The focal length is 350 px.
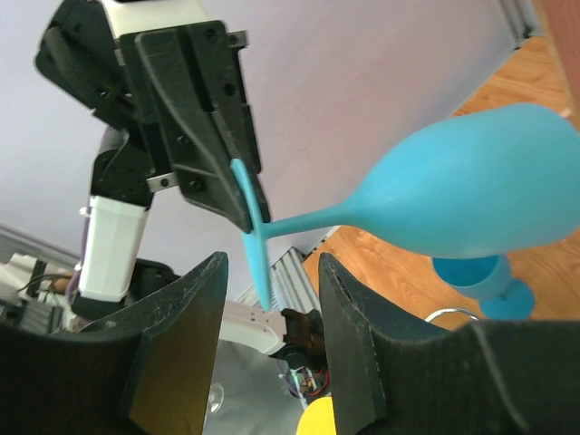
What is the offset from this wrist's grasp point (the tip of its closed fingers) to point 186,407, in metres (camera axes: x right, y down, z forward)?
(-0.020, 0.030, -0.058)

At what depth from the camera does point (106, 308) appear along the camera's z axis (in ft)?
1.443

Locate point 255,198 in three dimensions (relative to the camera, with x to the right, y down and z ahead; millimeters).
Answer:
(-16, -8, 176)

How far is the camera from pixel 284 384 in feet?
2.426

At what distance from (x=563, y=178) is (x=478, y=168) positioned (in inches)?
1.66

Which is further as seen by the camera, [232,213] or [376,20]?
[376,20]

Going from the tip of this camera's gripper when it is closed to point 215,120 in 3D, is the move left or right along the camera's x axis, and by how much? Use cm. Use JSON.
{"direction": "left", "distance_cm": 3.4}

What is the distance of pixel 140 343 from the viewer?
62mm

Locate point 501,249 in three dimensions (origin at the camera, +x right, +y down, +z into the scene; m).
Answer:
(0.107, 0.017, 0.175)

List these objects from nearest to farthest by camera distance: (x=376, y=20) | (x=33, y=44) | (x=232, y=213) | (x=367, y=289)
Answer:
1. (x=367, y=289)
2. (x=232, y=213)
3. (x=33, y=44)
4. (x=376, y=20)

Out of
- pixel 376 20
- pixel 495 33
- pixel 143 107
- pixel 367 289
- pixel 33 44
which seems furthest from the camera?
pixel 495 33

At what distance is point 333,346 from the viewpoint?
0.358 feet

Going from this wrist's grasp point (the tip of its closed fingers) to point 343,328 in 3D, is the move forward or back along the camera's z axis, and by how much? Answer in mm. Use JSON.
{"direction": "back", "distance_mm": 57}

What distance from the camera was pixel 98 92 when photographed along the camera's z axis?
268 mm

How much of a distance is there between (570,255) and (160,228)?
2.475ft

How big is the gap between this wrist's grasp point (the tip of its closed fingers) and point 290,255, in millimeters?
789

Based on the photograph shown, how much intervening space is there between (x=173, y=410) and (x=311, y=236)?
85.4cm

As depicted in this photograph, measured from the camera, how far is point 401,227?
173 millimetres

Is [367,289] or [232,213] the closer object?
[367,289]

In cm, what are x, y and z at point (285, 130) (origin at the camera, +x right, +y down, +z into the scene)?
(-0.3, -18.2, 75.6)

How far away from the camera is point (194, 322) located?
0.097 m

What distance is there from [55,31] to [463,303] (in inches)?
24.17

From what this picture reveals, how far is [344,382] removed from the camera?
9.0cm

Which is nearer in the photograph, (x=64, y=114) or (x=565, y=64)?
(x=565, y=64)

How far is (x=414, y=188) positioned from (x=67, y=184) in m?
0.717

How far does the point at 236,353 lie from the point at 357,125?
2.068 feet

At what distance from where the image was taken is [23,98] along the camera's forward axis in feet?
1.934
